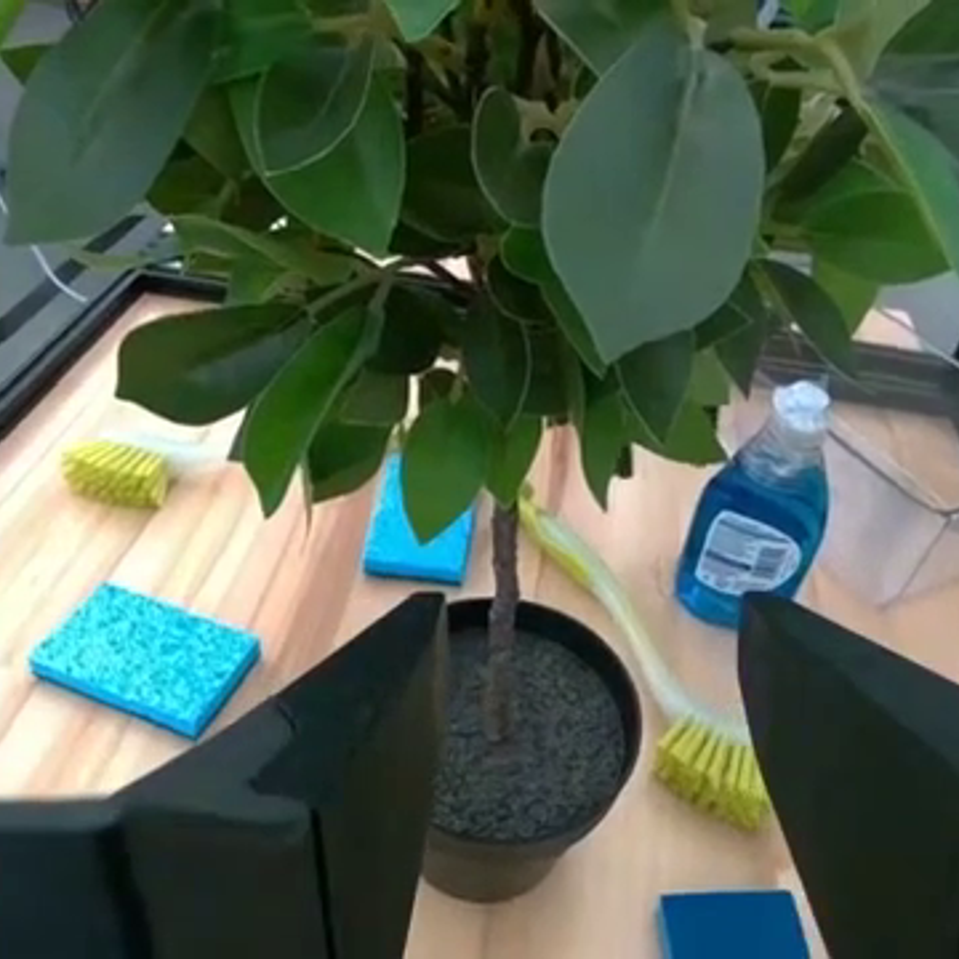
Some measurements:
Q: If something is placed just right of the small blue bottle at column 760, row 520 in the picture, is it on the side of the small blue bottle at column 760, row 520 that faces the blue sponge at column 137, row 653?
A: no
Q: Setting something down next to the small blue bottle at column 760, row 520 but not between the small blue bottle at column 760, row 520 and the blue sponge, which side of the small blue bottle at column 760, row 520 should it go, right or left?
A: right
